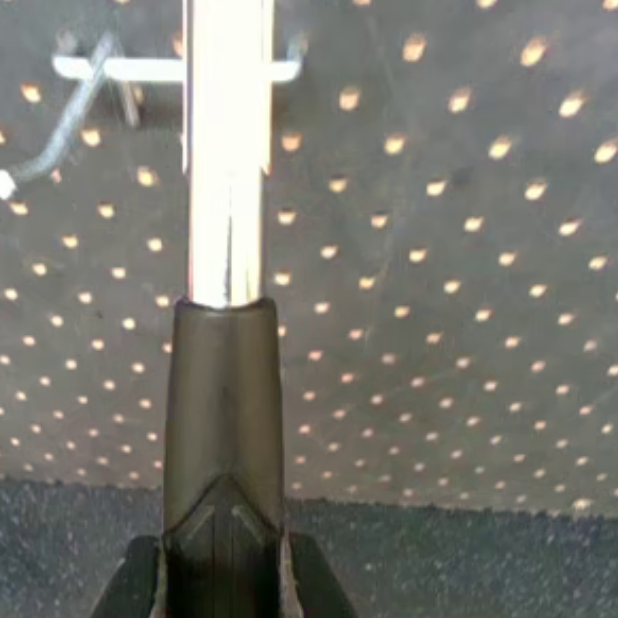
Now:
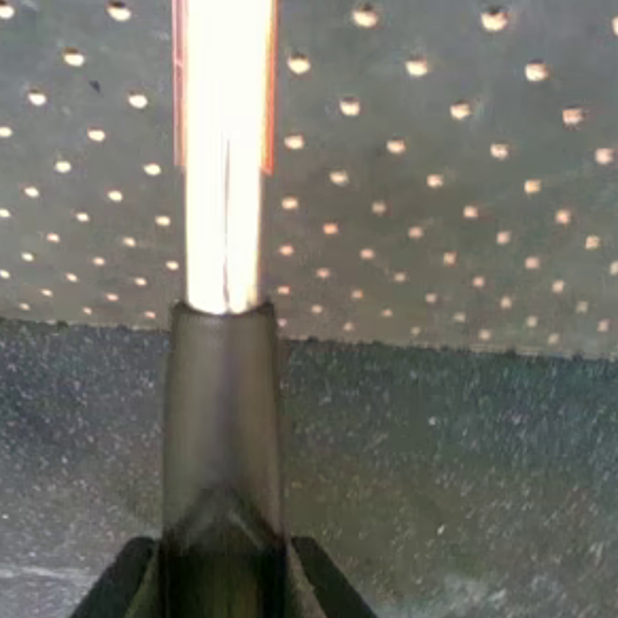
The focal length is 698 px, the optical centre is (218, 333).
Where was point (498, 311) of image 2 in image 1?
[414, 473]
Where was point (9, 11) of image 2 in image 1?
[43, 269]
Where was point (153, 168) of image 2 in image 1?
[139, 367]
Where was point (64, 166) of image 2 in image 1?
[72, 364]
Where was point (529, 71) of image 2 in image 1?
[397, 311]
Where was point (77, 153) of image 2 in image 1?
[82, 356]
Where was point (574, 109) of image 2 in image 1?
[433, 334]
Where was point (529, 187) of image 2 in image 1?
[416, 383]
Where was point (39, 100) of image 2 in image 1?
[58, 322]
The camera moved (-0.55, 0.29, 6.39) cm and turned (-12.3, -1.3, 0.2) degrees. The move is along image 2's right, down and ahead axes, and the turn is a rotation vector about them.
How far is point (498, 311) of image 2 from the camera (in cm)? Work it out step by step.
In image 1: (414, 473)
Lens distortion: small
With the camera's turn undone = (414, 473) rotated by (12.3, 1.3, -0.2) degrees = (427, 321)
Parallax in x = 427 - 498 = -71 px
Pixels from centre = 427 - 218 = 209 px
Depth = (focal length · move right - pixels from centre · move ahead) / parallax = (698 · (-0.55) - 209 · 6.39) / (-71) = (-383.9 - 1335.51) / (-71) = -1719.41 / (-71) = 24.2 cm
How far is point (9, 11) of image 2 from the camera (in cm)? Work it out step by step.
In image 1: (43, 269)
Lens distortion: small
With the camera's turn undone = (43, 269) rotated by (12.3, 1.3, -0.2) degrees = (52, 114)
Parallax in y = 114 - 11 = 103 px
Pixels from centre = 114 - 333 = -219 px
Depth = (focal length · move down - pixels from centre · move ahead) / parallax = (698 · 0.29 - (-219) · 6.39) / 103 = (202.42 - (-1399.41)) / 103 = 1601.83 / 103 = 15.6 cm
